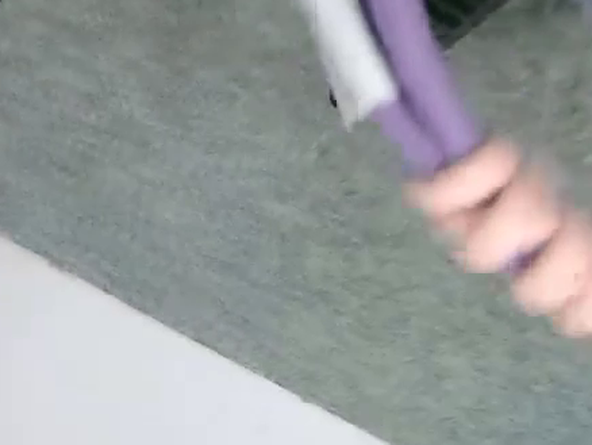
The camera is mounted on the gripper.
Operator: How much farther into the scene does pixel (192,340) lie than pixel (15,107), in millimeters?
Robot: 105
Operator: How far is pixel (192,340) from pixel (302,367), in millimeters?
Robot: 86
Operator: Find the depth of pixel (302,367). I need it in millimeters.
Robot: 455
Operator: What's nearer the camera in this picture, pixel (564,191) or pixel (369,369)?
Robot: pixel (564,191)
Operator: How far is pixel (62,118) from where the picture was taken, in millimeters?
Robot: 356
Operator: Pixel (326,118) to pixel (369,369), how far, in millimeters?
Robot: 204
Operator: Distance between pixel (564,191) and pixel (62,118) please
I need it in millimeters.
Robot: 281
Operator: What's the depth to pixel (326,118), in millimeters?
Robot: 317
